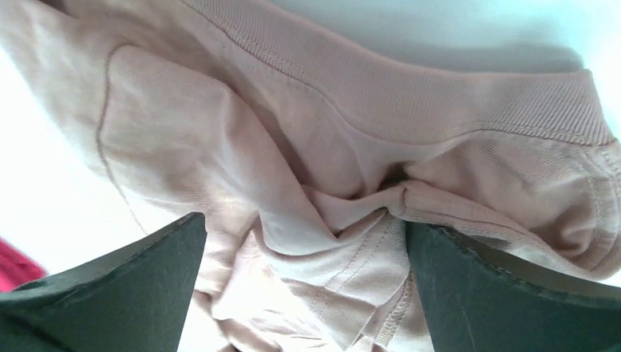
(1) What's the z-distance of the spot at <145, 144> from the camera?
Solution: 14.4 centimetres.
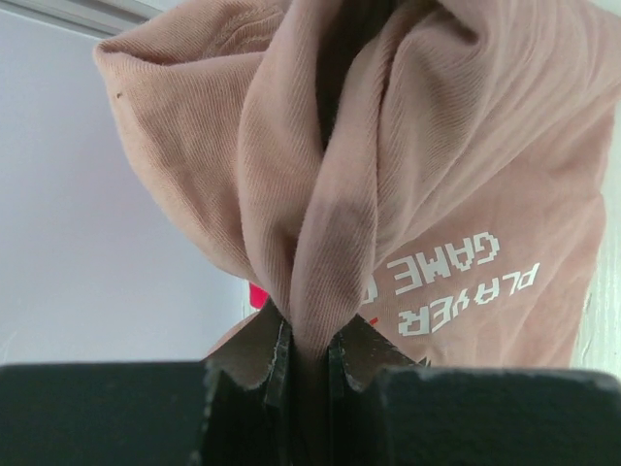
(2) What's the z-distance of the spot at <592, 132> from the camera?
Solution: 23.9 centimetres.
